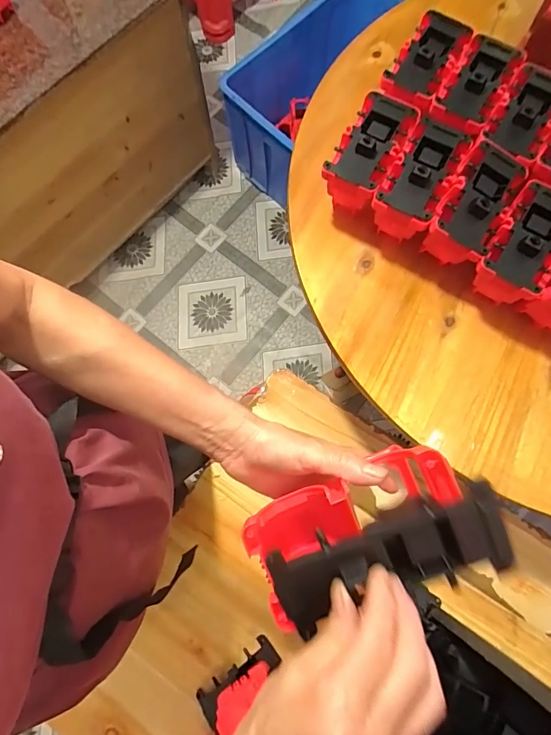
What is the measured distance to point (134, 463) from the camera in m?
0.357

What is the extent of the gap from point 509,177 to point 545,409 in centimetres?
31.4

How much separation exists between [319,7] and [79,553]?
5.283 ft

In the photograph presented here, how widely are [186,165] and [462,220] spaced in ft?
3.426

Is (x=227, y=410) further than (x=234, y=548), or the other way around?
(x=234, y=548)

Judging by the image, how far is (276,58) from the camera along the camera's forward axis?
1281mm

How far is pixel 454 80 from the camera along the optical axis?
0.599 meters

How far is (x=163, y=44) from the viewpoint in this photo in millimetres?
969

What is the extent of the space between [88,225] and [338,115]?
81.9 centimetres

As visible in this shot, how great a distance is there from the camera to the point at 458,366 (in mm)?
566

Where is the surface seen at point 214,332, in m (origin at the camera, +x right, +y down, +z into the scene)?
(-0.198, -0.113, 1.330)

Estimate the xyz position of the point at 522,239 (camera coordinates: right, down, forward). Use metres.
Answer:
(0.305, -0.158, 0.506)

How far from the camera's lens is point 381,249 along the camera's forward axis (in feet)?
2.022

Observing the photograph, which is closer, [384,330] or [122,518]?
[122,518]

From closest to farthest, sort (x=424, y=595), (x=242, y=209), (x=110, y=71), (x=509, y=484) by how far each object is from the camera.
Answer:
(x=509, y=484)
(x=424, y=595)
(x=110, y=71)
(x=242, y=209)

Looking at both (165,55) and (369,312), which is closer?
(369,312)

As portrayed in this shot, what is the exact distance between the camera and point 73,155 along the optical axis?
3.275 feet

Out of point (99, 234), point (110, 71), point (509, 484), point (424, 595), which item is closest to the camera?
point (509, 484)

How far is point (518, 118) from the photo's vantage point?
56.2 centimetres

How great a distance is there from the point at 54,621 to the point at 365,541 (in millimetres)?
209

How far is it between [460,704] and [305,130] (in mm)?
846

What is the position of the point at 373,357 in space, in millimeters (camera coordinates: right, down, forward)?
(135, -15, 567)

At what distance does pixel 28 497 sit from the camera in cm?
19.6
